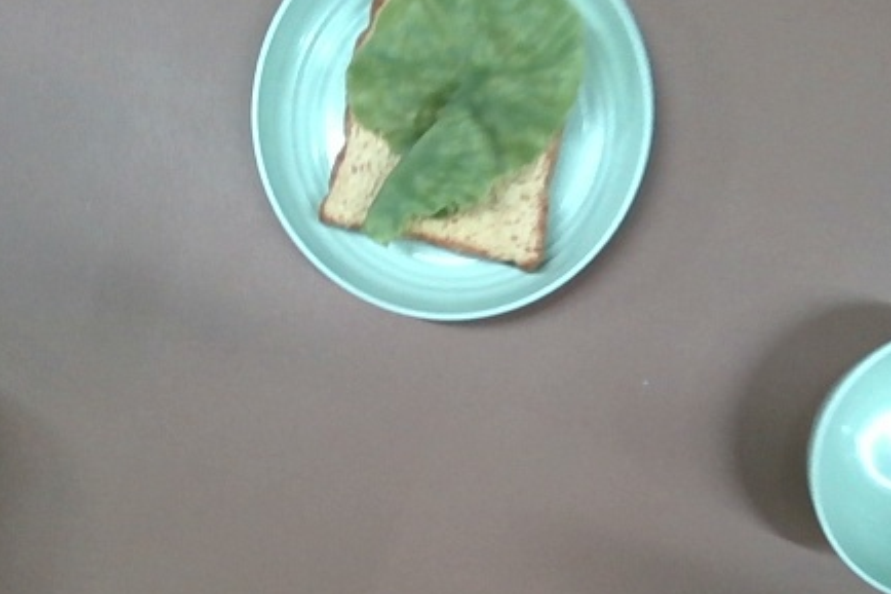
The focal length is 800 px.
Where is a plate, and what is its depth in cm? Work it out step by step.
Pixel: (298, 99)
Endpoints: (253, 112), (653, 112)
Apparent size = 653 - 253 = 400 px
Physical size ≈ 19.9 cm
Distance = focal length · physical size / apparent size = 800 · 19.9 / 400 = 39.8 cm
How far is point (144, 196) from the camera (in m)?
0.429
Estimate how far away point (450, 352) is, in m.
0.430
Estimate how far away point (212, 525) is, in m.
0.450
